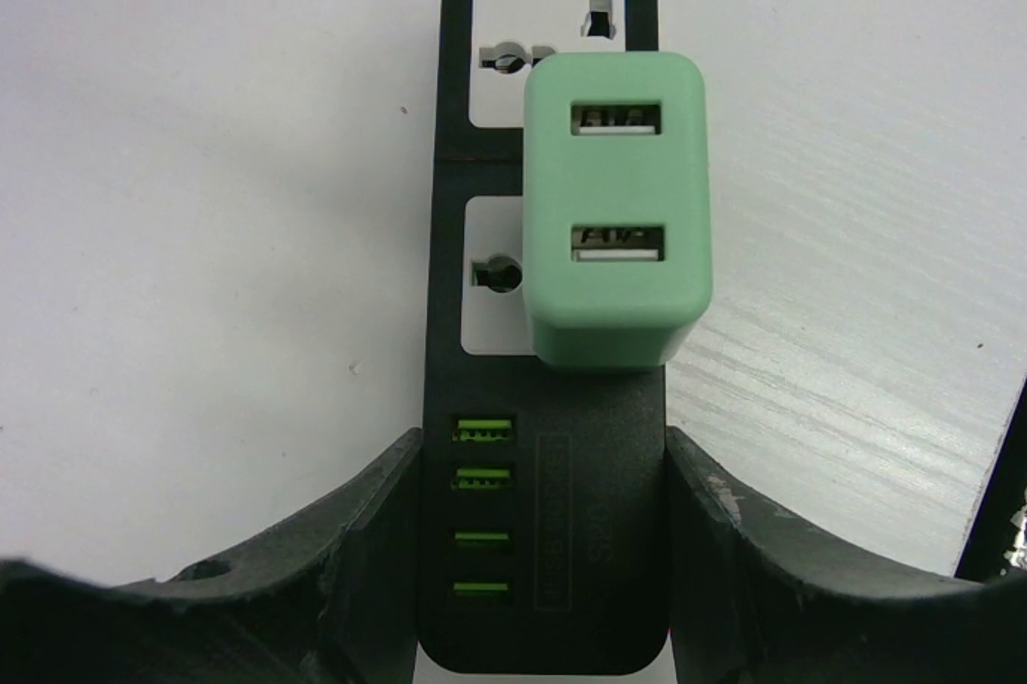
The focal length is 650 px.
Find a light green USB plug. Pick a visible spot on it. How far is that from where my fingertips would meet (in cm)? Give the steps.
Where the fingertips would meet: pixel (546, 441), depth ≈ 14.9 cm
Light green USB plug: pixel (617, 217), depth ≈ 8.6 cm
Ahead = object depth − fingertip depth = 8.6 − 14.9 = -6.3 cm
Right of the fingertips ≈ 1.0 cm
Down from the fingertips ≈ -3.8 cm
Straight-line distance = √(ahead² + right² + down²) = √((-6.3)² + 1.0² + (-3.8)²) = 7.4 cm
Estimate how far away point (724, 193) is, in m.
0.166
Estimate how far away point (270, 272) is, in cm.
16.6
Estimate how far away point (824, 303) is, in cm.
16.0
